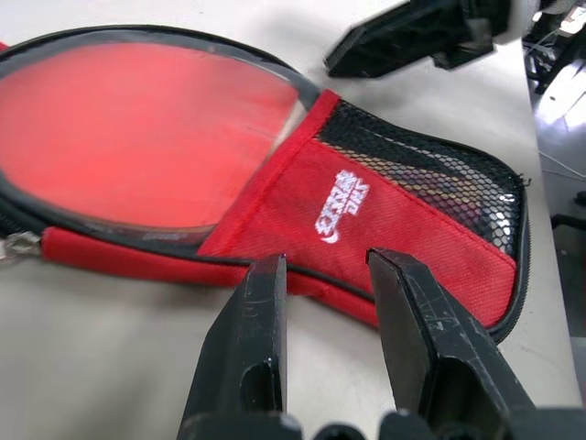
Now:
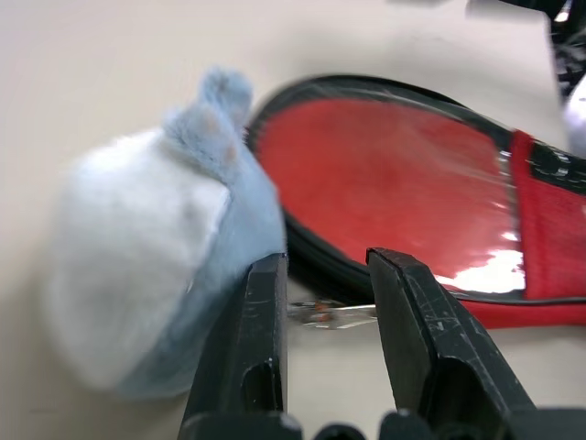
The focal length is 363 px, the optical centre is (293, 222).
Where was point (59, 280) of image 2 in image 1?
out of view
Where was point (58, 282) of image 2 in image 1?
out of view
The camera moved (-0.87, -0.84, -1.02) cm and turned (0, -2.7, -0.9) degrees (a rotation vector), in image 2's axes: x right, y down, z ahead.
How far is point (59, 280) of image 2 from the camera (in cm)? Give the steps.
In image 1: out of view, so can't triangulate
Depth by eye ≈ 8.2 cm
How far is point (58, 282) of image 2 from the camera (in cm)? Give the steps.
In image 1: out of view, so can't triangulate
Depth by eye ≈ 8.3 cm
